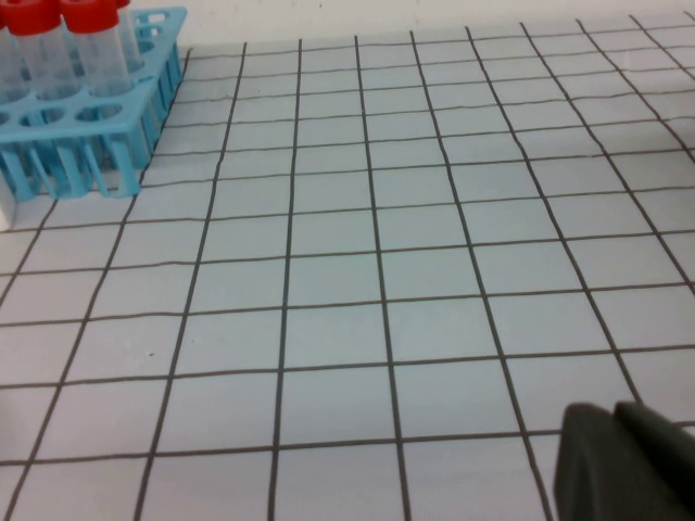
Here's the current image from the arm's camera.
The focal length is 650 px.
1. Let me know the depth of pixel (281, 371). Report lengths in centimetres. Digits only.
28.6
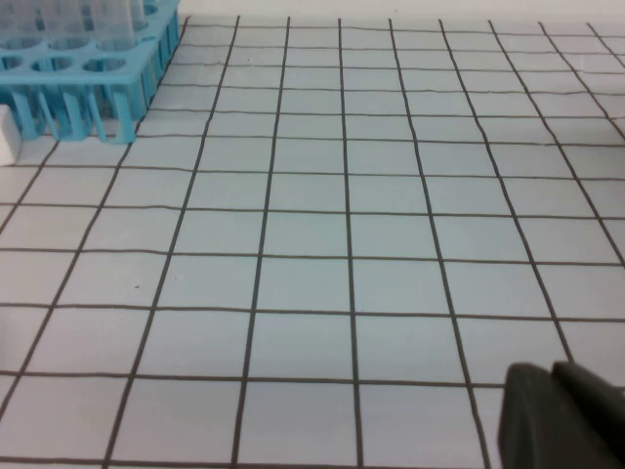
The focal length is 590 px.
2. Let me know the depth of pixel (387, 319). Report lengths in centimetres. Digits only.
28.3
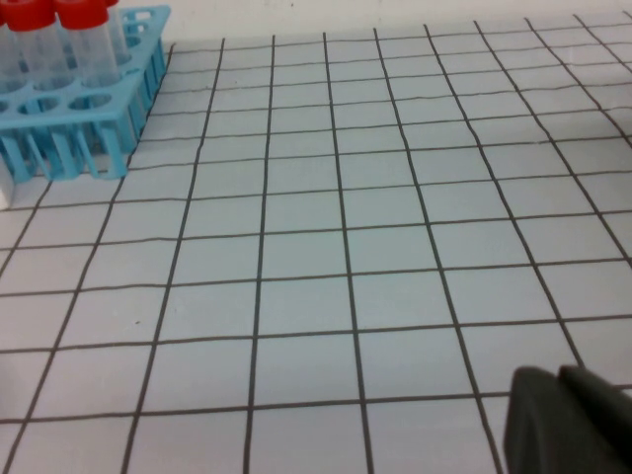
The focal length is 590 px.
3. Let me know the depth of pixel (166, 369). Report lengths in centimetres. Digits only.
27.4
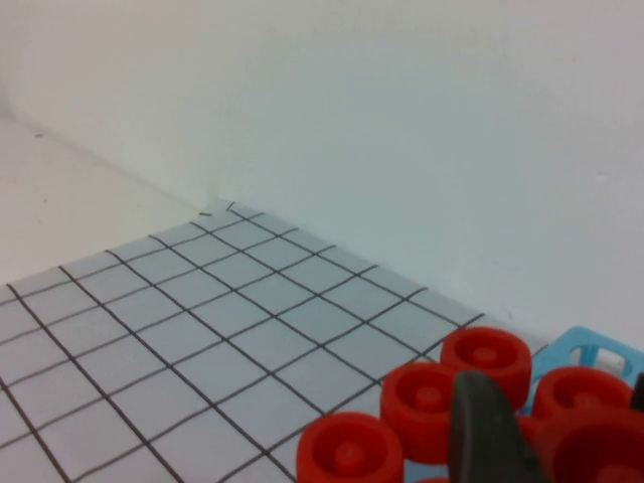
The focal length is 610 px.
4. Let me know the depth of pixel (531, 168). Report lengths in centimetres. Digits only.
32.3
